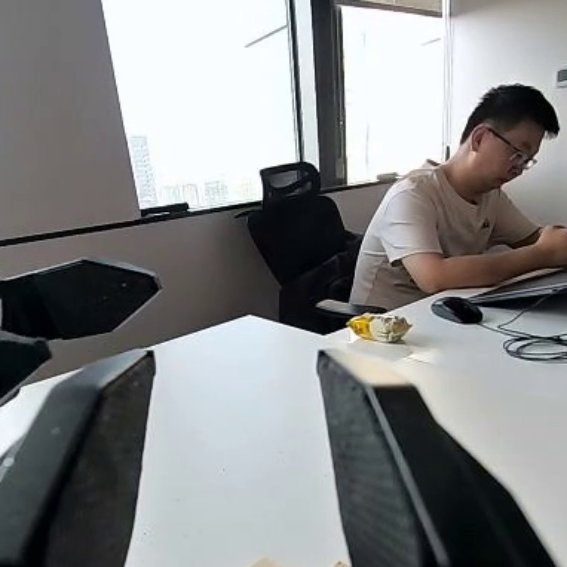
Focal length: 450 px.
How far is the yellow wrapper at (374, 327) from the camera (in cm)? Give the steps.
True span ≈ 9.1 cm
Edge pixels: (347, 325), (406, 331)
Apparent span = √((406 - 347)² + (331 - 325)²) = 59 px
Depth = focal length · true span / apparent span = 450 · 9.1 / 59 = 69.4 cm
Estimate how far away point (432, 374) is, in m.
0.576
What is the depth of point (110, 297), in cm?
19.4
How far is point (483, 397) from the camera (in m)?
0.514
